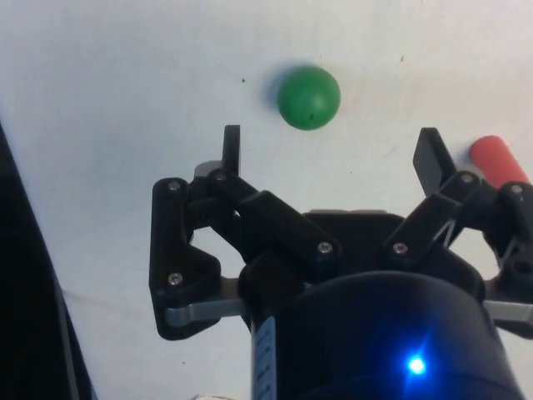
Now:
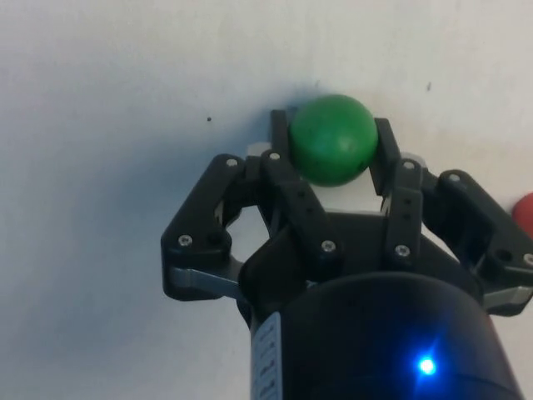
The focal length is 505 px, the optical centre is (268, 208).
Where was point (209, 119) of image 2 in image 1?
[243, 80]
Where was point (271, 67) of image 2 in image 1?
[289, 44]
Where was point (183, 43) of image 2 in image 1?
[227, 27]
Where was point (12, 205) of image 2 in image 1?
[102, 140]
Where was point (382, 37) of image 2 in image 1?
[368, 23]
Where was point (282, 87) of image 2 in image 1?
[296, 58]
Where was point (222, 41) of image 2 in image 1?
[255, 26]
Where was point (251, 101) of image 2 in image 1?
[274, 67]
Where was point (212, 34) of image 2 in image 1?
[248, 21]
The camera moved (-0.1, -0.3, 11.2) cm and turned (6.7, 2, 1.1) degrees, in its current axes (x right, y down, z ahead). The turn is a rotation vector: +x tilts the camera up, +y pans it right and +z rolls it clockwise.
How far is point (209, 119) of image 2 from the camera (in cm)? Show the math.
Match in image 1: (243, 80)
Lens distortion: small
With the camera's turn undone = (243, 80) rotated by (-6.7, -2, -1.1) degrees = (224, 142)
Disparity in y = 142 - 119 = 23 px
Pixels from centre = 142 - 208 = -66 px
Depth = (focal length * move down - pixels from centre * move ahead) / disparity = (505 * (-0.3) - (-66) * 11.2) / 23 = (-151.5 - (-739.2)) / 23 = 587.7 / 23 = 25.6 cm
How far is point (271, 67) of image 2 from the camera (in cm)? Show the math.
Match in image 1: (289, 44)
Lens distortion: small
With the camera's turn undone = (289, 44) rotated by (-6.7, -2, -1.1) degrees = (268, 107)
Disparity in y = 107 - 67 = 40 px
Pixels from centre = 107 - 208 = -101 px
Depth = (focal length * move down - pixels from centre * move ahead) / disparity = (505 * (-0.3) - (-101) * 11.2) / 40 = (-151.5 - (-1131.2)) / 40 = 979.7 / 40 = 24.5 cm
